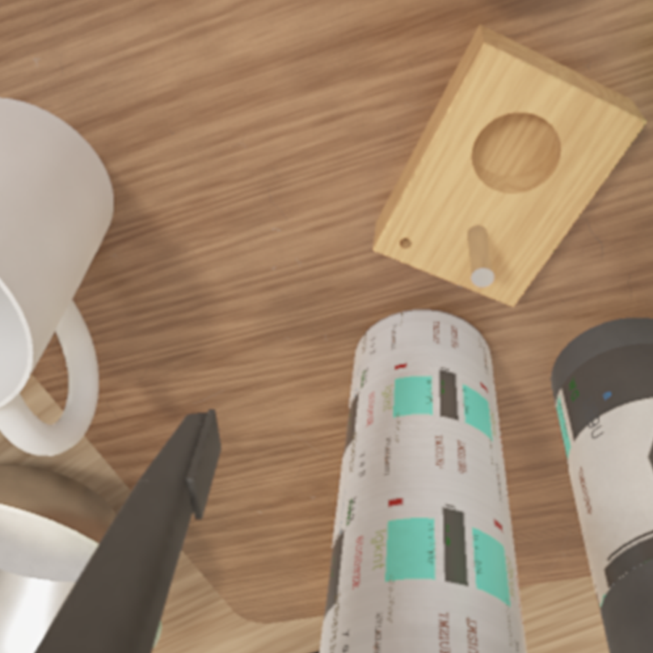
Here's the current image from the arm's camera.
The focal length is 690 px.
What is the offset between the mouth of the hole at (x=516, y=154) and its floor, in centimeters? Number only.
1.2
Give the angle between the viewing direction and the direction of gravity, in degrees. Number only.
40
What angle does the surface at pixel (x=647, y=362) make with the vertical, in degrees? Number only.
0
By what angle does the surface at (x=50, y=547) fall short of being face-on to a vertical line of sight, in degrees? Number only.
0
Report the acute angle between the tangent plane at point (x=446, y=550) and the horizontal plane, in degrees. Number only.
90
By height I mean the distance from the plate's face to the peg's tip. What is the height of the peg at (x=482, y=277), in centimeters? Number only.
2.4
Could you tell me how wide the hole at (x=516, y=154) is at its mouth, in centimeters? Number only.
2.6
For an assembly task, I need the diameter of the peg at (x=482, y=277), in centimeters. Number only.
0.7
